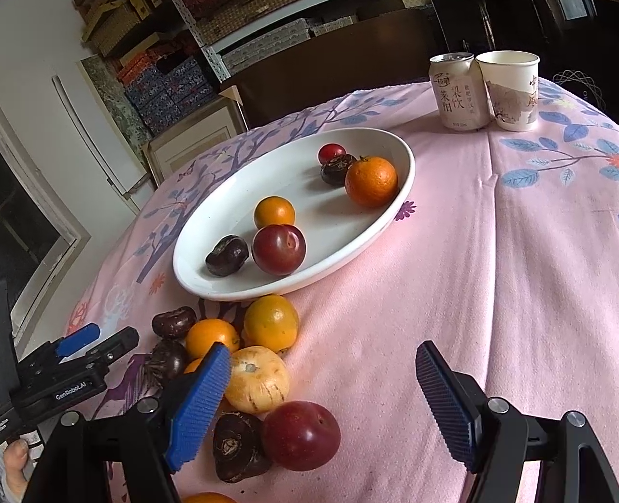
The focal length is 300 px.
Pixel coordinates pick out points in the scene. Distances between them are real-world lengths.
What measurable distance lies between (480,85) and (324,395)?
13.38 inches

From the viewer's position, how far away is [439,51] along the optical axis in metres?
0.822

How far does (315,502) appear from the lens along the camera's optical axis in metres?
0.113

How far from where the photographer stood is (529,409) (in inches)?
3.88

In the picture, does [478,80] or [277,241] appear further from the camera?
[478,80]

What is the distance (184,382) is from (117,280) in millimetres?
423

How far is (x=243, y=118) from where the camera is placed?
1.164m

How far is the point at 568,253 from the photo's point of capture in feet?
0.454

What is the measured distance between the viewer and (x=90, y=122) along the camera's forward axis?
3.630 feet

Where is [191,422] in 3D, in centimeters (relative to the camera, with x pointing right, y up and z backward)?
(-3.6, -5.0, -7.3)

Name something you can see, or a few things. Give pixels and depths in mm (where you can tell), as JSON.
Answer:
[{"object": "white plate", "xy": [232, 293]}, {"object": "pink cloth", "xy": [539, 278], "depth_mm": 142}, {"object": "can", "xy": [457, 91], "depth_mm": 264}]

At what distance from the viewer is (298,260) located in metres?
0.221

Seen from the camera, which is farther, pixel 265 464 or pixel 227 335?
pixel 227 335

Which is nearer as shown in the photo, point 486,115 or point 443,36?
point 486,115

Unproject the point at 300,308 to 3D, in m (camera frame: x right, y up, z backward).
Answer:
(-0.007, -0.042, -0.217)

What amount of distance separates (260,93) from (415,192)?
1114 millimetres

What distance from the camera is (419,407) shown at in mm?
130

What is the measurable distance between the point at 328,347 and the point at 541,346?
0.429ft
